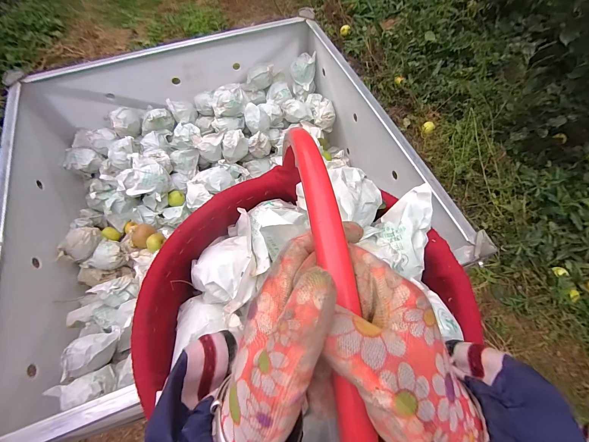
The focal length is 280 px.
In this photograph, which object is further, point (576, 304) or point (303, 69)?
point (576, 304)

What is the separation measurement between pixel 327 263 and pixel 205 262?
0.256 meters

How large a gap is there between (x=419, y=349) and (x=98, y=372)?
2.414 feet

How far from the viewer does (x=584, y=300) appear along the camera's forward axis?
128.5 cm

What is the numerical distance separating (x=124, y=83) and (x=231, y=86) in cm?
38.0

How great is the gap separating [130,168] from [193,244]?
67.9 centimetres

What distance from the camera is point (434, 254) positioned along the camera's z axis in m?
0.361

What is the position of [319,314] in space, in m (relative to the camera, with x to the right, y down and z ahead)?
(0.010, 0.038, 0.114)

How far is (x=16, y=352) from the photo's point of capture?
57.7cm

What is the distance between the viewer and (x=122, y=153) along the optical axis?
90.8 cm

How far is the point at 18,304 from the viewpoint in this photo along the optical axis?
61.0 centimetres

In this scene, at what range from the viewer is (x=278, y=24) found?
1071 mm

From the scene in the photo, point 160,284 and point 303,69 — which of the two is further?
point 303,69

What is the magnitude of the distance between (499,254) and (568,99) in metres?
0.874

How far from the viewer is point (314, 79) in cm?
116.4

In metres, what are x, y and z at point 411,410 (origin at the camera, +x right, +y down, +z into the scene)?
(0.046, 0.075, 0.110)

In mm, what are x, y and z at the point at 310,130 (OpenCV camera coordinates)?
(58, -335, 1036)

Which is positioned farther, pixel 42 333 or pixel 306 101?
pixel 306 101

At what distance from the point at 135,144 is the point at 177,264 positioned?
774 mm

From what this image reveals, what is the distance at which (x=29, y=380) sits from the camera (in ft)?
1.980

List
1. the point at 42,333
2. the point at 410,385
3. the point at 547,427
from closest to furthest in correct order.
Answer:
the point at 410,385, the point at 547,427, the point at 42,333

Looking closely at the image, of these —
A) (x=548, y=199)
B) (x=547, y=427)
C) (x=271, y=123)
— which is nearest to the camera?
(x=547, y=427)

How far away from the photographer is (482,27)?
5.030ft
